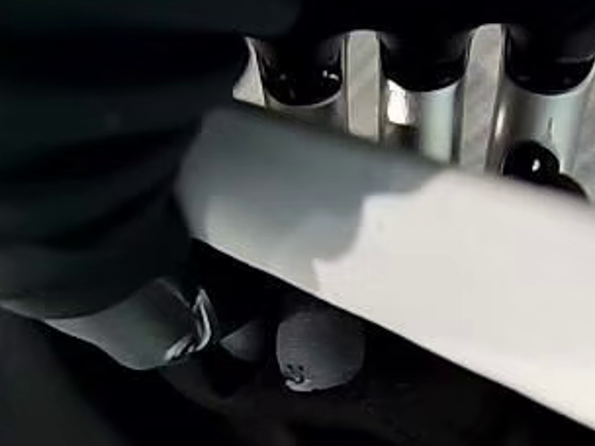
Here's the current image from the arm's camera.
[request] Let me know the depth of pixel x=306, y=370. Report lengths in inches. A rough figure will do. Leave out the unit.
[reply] 5
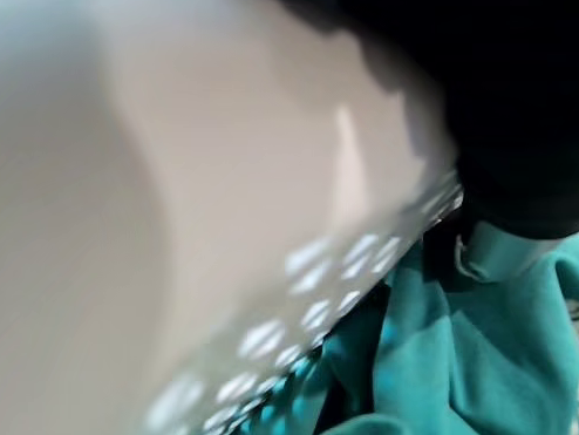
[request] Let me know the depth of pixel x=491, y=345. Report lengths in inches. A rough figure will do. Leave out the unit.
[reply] 4
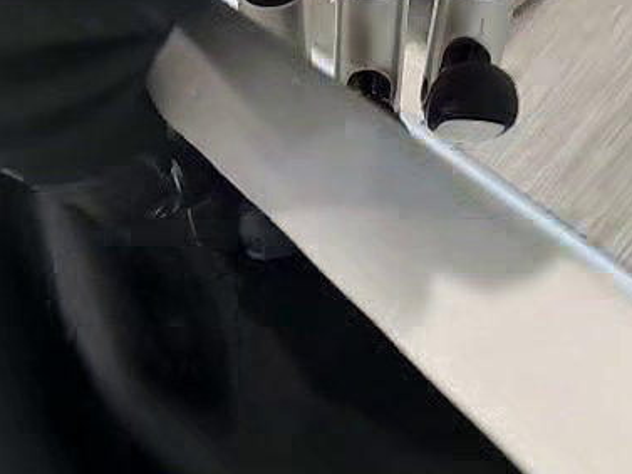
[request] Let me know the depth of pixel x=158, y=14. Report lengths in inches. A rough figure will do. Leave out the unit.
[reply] 3
